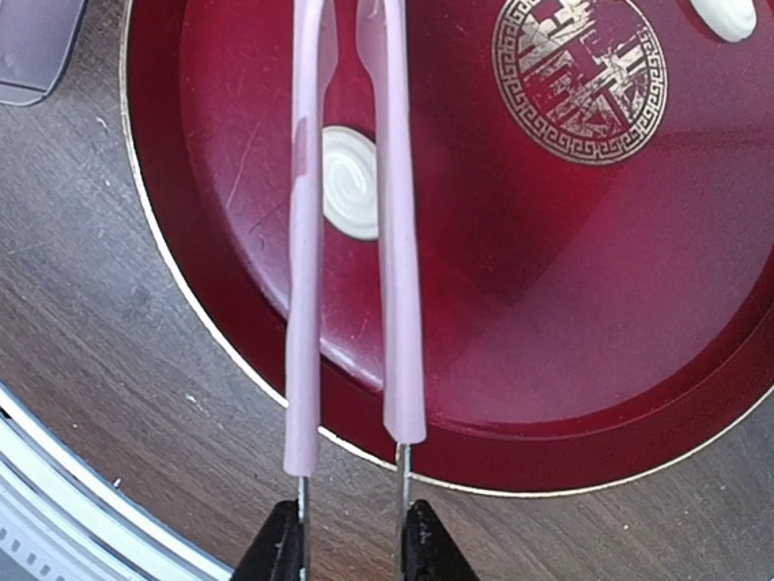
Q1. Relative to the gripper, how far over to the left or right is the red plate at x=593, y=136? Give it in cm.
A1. right: 8.3 cm

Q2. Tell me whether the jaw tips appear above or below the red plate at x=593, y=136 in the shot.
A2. below

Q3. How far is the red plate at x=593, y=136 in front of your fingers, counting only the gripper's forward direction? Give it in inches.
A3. around 3.3 in

